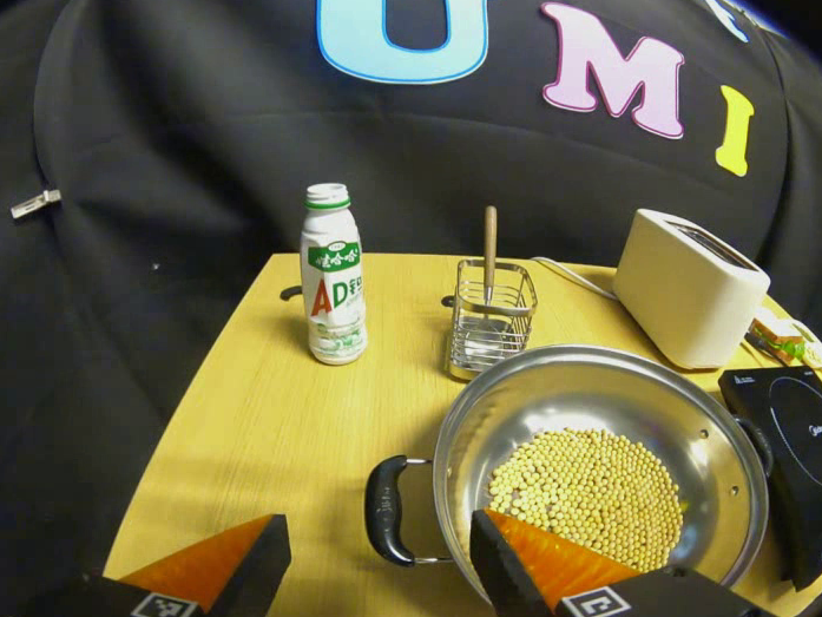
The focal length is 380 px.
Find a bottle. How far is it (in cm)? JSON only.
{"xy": [334, 274], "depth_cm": 32.6}
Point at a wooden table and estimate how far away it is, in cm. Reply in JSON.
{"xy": [281, 412], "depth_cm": 34.0}
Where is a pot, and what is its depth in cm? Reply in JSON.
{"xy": [602, 468], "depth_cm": 26.7}
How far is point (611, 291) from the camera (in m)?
0.550
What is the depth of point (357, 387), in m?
0.373
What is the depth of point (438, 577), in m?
0.214
